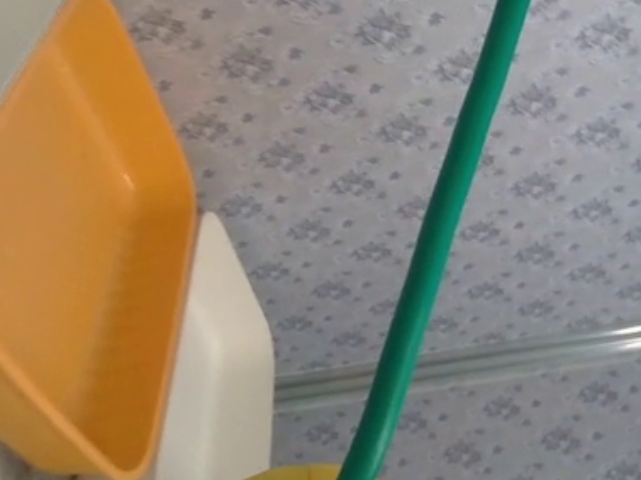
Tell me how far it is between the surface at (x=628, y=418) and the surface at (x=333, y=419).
The distance is about 40.3 cm.
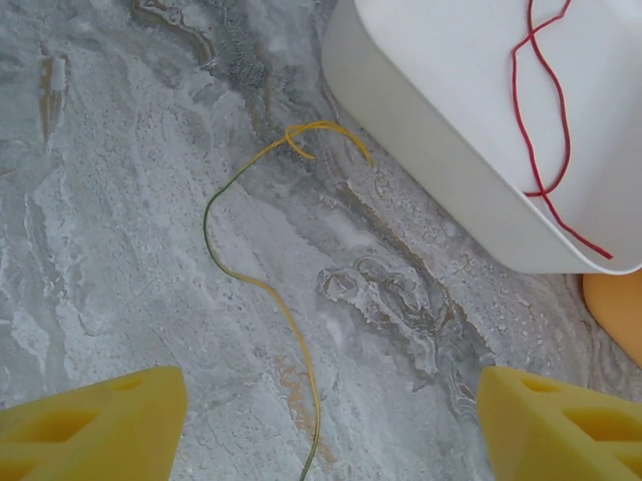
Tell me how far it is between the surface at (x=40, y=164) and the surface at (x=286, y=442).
The distance is about 20.2 cm.
